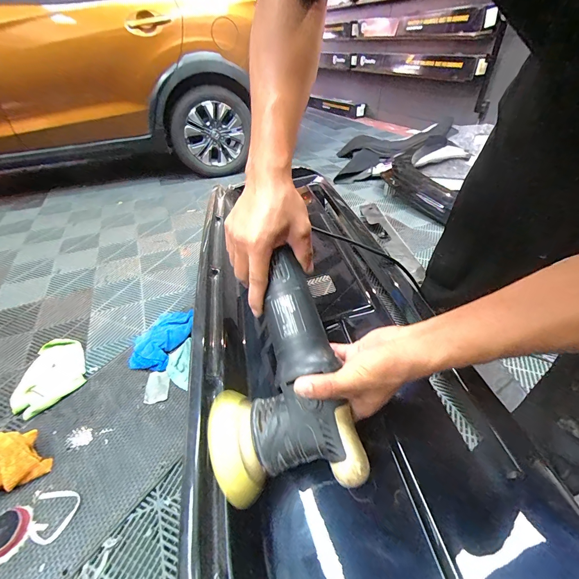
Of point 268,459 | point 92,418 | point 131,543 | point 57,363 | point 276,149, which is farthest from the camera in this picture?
point 57,363

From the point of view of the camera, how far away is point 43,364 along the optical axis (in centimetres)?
98.6

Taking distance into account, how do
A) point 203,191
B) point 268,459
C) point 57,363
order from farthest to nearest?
point 203,191, point 57,363, point 268,459

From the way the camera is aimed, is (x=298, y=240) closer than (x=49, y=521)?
Yes

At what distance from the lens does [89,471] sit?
751mm

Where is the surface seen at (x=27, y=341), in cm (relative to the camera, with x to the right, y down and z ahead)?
(-92.7, 18.3, 108.8)

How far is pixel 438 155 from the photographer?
2.01 m

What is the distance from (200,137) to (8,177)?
117.3cm

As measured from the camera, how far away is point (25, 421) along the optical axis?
0.86 meters

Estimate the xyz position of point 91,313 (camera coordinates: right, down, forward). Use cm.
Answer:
(-76.2, 9.4, 118.5)

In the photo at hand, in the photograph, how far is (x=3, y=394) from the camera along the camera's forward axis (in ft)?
3.08

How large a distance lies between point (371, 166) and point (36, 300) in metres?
2.04

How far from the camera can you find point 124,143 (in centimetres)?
187.7

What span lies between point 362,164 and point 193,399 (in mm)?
2180

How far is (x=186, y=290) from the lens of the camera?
1.28 meters

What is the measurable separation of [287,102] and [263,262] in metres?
0.18

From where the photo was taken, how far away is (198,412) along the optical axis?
1.181 feet

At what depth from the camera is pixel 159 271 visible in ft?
4.56

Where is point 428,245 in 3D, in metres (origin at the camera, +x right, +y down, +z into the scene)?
(0.698, -0.221, 1.546)

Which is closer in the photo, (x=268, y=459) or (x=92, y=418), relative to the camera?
(x=268, y=459)

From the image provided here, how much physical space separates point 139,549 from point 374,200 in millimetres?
1971

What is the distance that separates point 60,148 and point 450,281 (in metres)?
2.35

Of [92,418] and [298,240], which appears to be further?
[92,418]
